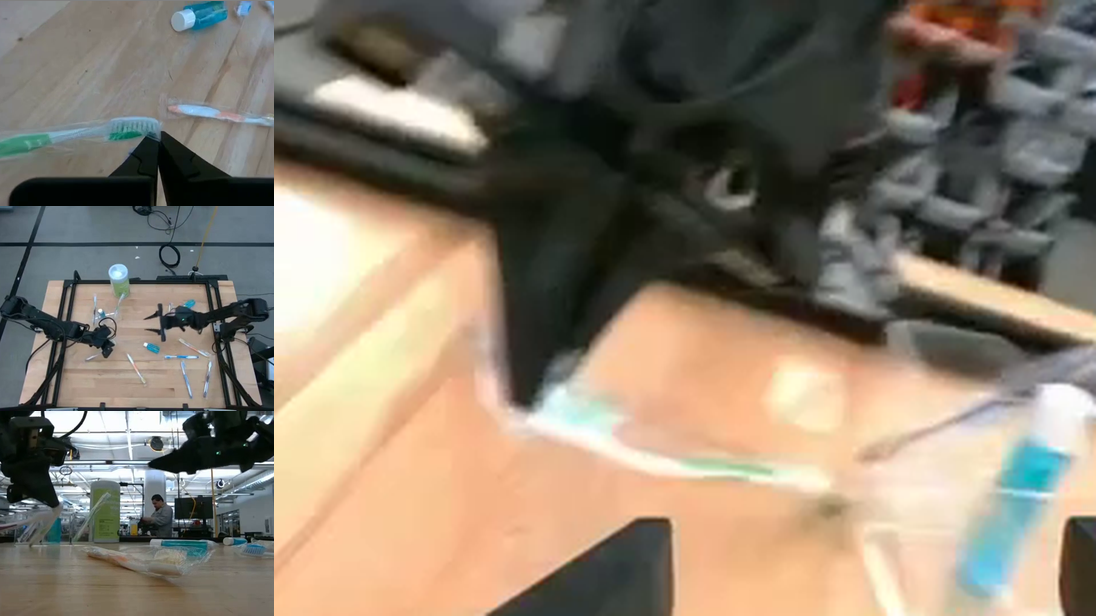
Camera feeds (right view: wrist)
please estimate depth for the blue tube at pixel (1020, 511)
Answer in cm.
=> approximately 35.6 cm
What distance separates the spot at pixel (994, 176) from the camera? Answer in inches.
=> approximately 82.8 in
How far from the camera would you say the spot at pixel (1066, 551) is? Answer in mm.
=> approximately 100 mm
